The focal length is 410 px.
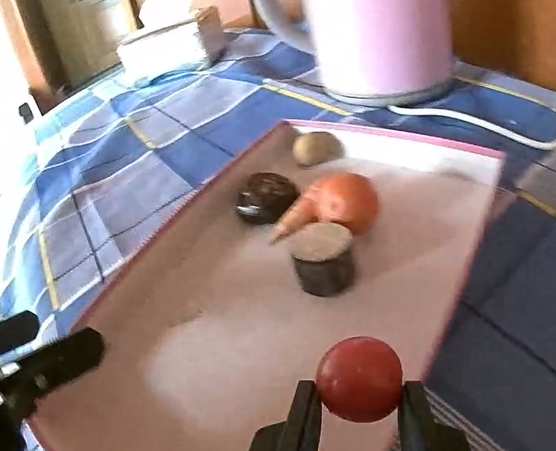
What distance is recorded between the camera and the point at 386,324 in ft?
0.651

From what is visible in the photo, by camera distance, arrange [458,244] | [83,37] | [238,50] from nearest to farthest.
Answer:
[458,244], [238,50], [83,37]

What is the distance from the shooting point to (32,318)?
0.674 ft

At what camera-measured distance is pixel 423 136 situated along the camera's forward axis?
27.8cm

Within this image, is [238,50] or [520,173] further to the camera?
[238,50]

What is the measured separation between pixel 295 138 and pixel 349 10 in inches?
5.39

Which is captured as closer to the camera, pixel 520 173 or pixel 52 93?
pixel 520 173

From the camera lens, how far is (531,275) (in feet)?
0.667

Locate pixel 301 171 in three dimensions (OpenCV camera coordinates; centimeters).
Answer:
(1.8, -4.3, 32.5)

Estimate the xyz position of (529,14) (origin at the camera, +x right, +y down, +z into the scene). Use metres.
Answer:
(0.268, -0.259, 0.360)

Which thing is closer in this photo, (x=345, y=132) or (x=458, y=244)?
(x=458, y=244)

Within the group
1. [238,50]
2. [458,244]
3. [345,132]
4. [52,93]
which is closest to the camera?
[458,244]

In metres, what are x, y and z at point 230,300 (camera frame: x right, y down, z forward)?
(-0.029, 0.044, 0.239)

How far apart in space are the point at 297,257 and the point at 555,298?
14.9 cm

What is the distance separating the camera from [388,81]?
0.367m

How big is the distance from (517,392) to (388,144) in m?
0.202

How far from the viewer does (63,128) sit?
67.8cm

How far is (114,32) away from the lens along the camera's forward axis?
12.246 feet

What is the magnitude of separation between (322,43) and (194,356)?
0.322 meters

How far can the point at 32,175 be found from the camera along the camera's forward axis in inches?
21.08

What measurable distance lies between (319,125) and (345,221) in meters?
0.122

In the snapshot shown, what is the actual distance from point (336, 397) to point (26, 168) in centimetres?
66.4

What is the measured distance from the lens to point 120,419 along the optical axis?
0.636 ft
